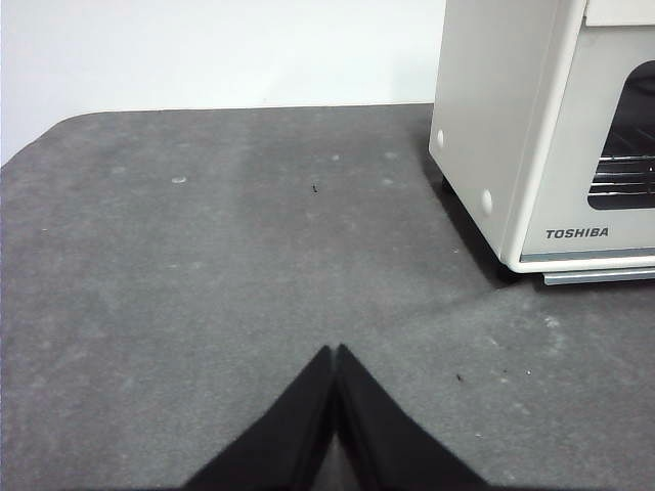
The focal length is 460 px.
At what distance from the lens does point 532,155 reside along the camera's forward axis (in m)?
0.267

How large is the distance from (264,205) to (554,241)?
0.260 meters

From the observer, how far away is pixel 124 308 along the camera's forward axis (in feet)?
1.060

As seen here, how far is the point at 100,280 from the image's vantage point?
351mm

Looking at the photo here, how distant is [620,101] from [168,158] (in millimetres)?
459

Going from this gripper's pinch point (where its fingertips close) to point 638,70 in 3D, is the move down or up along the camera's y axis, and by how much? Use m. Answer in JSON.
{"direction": "up", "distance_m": 0.121}

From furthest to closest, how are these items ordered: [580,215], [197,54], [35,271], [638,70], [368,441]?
[197,54] > [35,271] > [580,215] > [638,70] > [368,441]

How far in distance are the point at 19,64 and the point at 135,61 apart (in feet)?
0.511

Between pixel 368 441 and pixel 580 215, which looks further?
pixel 580 215

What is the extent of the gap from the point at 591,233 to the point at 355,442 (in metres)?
0.277

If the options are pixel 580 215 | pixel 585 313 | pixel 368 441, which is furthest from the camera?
pixel 585 313

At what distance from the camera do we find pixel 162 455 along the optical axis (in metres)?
0.231

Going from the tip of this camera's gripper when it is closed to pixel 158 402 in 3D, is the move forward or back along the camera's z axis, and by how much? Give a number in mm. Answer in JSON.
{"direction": "forward", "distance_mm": 135}

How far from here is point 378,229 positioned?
1.346ft

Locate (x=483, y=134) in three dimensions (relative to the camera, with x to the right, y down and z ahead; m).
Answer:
(0.106, -0.080, 0.332)

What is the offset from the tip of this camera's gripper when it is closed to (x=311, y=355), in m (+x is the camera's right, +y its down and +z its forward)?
(-0.016, 0.038, 0.163)

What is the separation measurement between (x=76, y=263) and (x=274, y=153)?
0.263 metres

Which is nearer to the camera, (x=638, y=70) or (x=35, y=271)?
(x=638, y=70)

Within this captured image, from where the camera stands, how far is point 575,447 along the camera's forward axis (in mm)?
234

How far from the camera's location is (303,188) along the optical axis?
0.481m

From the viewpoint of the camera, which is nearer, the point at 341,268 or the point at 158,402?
the point at 158,402

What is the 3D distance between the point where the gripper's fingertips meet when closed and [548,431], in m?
0.174

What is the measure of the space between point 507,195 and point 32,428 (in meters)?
0.303

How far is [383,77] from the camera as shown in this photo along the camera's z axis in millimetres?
701

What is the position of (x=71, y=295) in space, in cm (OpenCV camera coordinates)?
(-19.0, 3.5, 33.6)

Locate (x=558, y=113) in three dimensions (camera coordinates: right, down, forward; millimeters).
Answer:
(119, -71, 250)

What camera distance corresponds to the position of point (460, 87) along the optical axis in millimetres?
378
